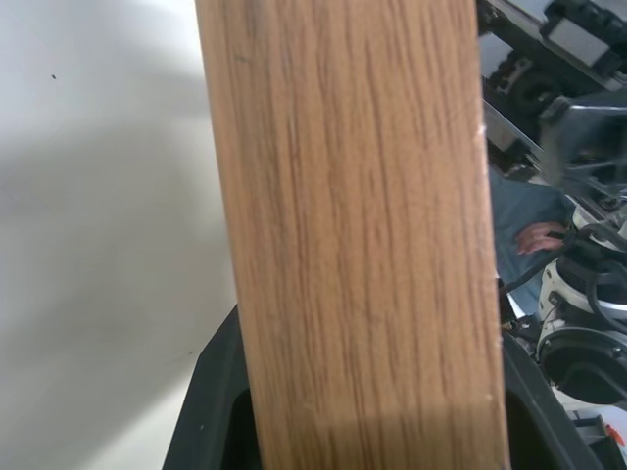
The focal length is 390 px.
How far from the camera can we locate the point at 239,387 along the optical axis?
0.066 m

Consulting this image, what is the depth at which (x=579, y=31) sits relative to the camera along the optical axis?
11.3 cm

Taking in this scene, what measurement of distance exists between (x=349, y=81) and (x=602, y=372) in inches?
12.14

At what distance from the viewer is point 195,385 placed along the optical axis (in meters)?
0.067

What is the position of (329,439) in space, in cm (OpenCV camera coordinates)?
(0.2, 3.0, 5.6)

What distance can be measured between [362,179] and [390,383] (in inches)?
1.14

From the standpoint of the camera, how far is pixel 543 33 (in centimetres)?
11.7

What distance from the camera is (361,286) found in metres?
0.054

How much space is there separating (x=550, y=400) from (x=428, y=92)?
0.056 m

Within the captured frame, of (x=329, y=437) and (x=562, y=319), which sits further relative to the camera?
(x=562, y=319)

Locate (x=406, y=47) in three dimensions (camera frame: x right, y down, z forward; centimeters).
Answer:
(1.3, -2.6, 5.2)

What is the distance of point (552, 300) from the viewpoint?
286 millimetres

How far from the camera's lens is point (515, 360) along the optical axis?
2.78 inches

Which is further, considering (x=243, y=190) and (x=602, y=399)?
(x=602, y=399)

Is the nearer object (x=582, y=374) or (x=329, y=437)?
(x=329, y=437)

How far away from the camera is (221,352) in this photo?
0.072 metres

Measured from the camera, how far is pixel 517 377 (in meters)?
0.068

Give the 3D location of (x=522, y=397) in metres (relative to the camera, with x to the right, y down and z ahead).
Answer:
(0.036, 0.027, 0.065)

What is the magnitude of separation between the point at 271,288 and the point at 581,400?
1.038ft

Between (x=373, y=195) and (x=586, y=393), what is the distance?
30.8 cm

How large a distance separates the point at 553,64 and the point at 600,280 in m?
0.200
